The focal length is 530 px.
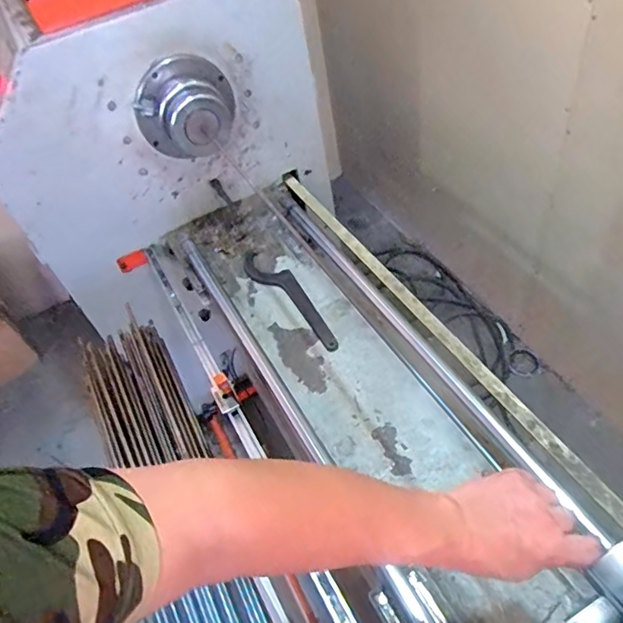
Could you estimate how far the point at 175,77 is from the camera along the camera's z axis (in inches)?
38.68

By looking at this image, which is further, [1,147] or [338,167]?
[338,167]

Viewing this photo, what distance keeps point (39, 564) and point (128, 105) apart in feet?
2.864

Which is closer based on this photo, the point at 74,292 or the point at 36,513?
the point at 36,513

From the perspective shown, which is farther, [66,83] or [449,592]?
[66,83]

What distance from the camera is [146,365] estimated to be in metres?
0.862

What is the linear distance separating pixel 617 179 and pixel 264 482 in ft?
3.867

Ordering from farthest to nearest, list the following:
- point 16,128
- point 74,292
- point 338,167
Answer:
point 338,167
point 74,292
point 16,128

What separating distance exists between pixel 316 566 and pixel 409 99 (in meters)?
1.758

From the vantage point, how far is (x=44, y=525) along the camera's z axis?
0.253 meters

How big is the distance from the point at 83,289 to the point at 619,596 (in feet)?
3.571

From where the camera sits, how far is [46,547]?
9.79 inches

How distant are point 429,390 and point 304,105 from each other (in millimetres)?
681

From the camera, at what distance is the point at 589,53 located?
1.030 meters

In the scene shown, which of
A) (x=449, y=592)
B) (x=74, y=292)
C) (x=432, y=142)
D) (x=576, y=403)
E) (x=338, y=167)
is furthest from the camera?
(x=338, y=167)

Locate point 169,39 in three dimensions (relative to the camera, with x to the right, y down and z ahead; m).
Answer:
(-0.239, -0.460, 0.927)

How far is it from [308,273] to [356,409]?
32.5 centimetres

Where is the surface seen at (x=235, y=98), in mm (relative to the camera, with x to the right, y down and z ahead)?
(-148, -421, 1071)

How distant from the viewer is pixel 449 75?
1.689m

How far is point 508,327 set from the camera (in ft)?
5.420

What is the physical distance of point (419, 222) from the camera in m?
1.919

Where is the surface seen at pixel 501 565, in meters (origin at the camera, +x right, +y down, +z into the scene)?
(0.152, 0.204, 0.412)

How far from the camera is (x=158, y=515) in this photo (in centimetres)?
28.6
